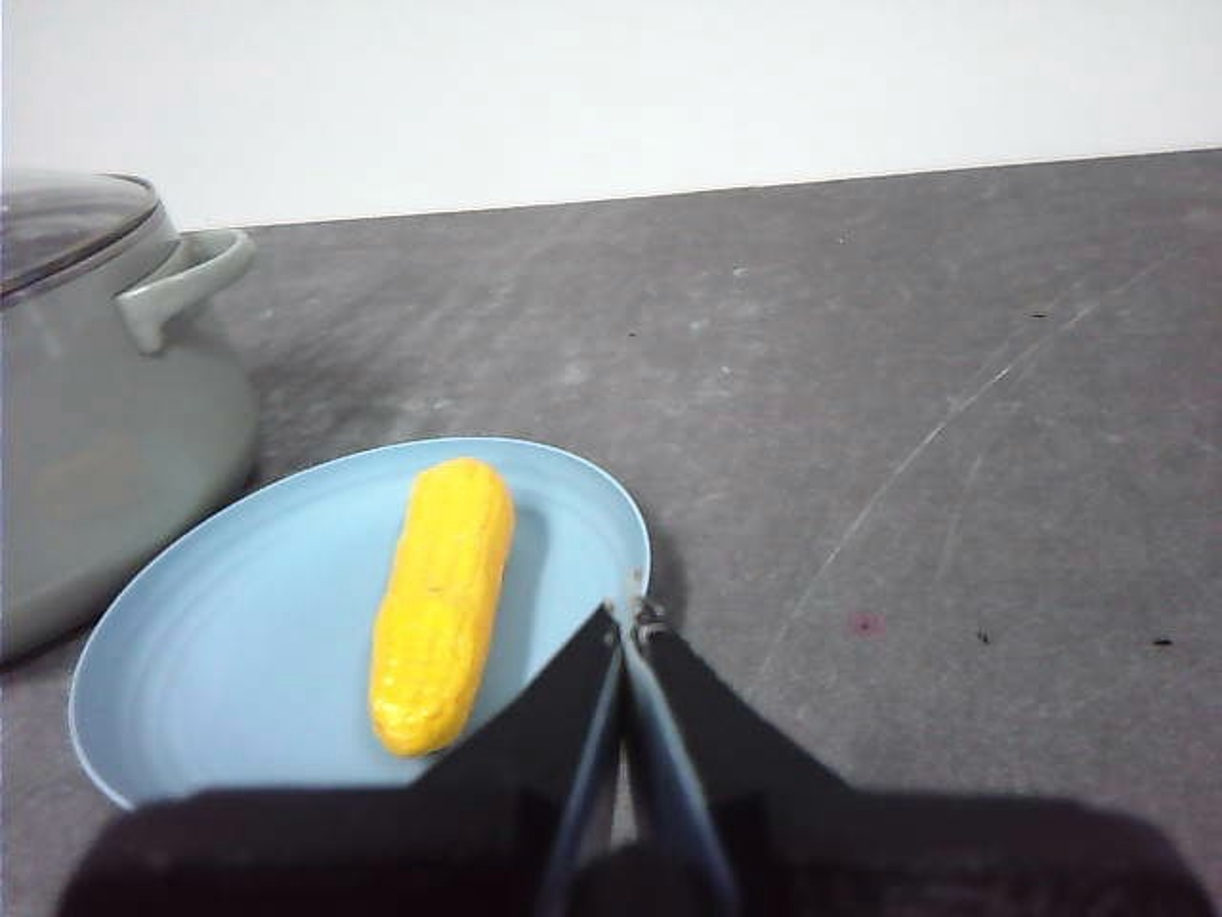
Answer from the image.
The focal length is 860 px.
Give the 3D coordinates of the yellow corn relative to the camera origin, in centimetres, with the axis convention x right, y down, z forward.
(-5.9, 4.4, 27.9)
